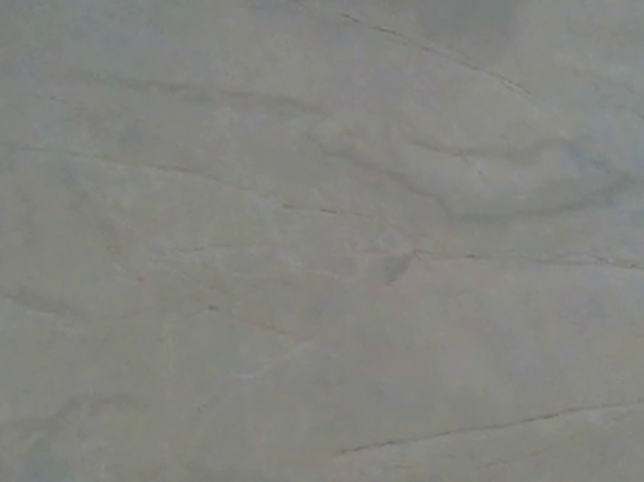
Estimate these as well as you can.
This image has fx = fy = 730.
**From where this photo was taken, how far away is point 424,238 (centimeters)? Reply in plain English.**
The depth is 18.9 cm.

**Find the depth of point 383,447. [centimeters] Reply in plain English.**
15.0 cm, roughly.

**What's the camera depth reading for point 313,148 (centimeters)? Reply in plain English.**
It's 21.0 cm away.

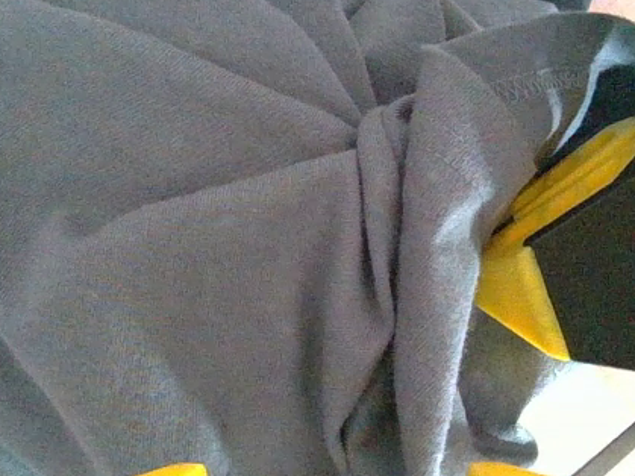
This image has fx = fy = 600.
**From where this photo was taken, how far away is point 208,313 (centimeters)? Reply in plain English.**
The depth is 13.3 cm.

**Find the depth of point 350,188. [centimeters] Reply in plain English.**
13.3 cm, roughly.

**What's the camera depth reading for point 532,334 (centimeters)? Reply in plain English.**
It's 15.3 cm away.

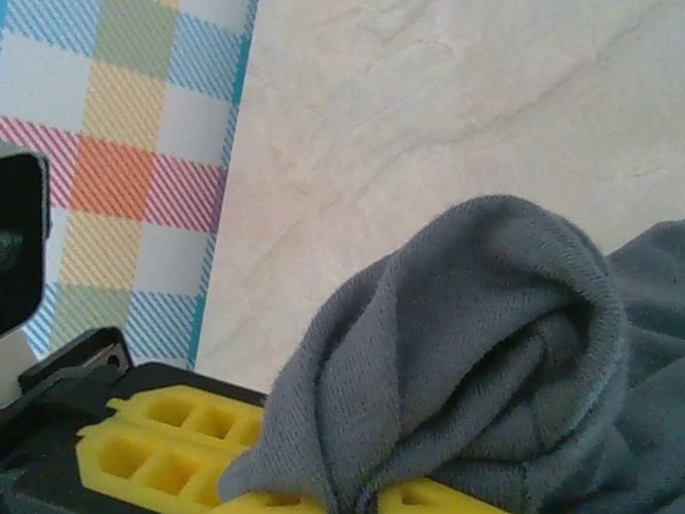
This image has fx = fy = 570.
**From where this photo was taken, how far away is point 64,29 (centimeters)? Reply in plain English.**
The depth is 62.7 cm.

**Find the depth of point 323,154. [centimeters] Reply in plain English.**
52.6 cm, roughly.

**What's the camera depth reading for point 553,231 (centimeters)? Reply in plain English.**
It's 8.5 cm away.

